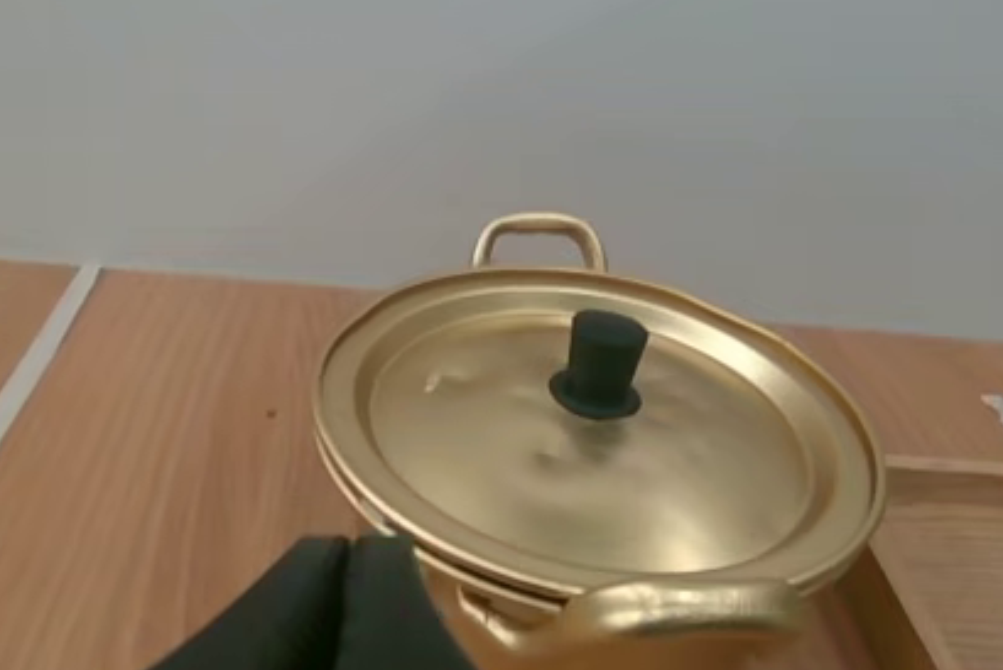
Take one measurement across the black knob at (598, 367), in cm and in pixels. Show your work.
Real span ≈ 3.2 cm
Edges: (592, 417), (605, 310)
Span in pixels = sqrt((605 - 592)^2 + (417 - 310)^2) = 108 px
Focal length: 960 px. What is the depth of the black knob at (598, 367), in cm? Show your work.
Depth = focal length * real span / span in pixels = 960 * 3.2 / 108 = 28.4 cm
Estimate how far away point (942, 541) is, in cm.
35.0
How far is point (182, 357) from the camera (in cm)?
42.1
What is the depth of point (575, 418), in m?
0.274
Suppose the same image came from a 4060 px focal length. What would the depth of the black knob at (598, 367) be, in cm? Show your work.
Depth = focal length * real span / span in pixels = 4060 * 3.2 / 108 = 120.3 cm
